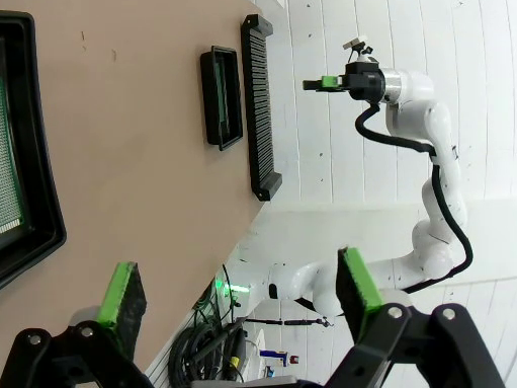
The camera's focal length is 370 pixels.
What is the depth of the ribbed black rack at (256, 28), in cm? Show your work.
Physical size ≈ 46.8 cm
Edges: (255, 14), (266, 199)
Size in pixels = √((266 - 255)² + (199 - 14)²) = 185 px
Distance = focal length × physical size / size in pixels = 370 × 46.8 / 185 = 93.6 cm
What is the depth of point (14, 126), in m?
0.250
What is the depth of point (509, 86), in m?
1.736
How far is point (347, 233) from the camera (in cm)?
209.1
